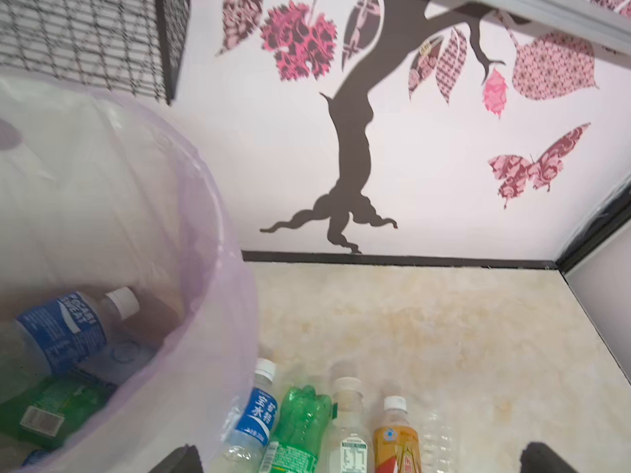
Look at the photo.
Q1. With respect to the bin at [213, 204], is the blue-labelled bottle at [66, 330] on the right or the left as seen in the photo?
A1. Left.

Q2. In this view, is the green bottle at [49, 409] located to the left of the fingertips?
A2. Yes.

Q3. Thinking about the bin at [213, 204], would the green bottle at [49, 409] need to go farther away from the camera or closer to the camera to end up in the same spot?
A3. Closer.

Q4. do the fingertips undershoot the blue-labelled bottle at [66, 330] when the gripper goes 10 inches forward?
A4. No.

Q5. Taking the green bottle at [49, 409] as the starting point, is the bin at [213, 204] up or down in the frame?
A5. Up.

